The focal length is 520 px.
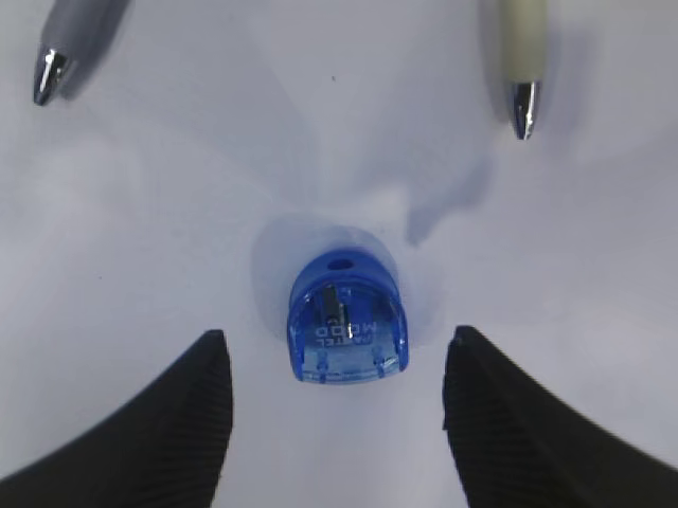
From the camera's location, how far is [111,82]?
14.4 cm

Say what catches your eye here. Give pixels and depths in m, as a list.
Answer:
- blue pencil sharpener (345, 316): 0.151 m

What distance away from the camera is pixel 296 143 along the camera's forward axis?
5.94 inches

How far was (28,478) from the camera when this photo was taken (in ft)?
0.216

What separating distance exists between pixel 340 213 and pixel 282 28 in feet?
0.179

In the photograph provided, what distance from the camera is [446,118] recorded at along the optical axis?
5.88 inches

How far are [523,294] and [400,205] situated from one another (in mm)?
51

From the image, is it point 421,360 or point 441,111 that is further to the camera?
point 421,360

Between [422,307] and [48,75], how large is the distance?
0.126 metres

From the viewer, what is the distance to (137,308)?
16.8 centimetres

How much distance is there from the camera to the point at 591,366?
0.180 meters

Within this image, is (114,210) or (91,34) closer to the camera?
(91,34)

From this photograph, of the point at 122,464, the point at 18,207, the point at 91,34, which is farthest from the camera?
the point at 18,207

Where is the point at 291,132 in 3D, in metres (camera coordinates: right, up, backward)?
(-0.014, 0.029, -0.150)

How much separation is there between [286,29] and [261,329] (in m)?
0.093

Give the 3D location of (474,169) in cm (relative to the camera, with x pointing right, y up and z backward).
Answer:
(4.0, 1.9, -15.5)

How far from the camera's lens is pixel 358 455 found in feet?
0.628

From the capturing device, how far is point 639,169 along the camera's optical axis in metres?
0.156
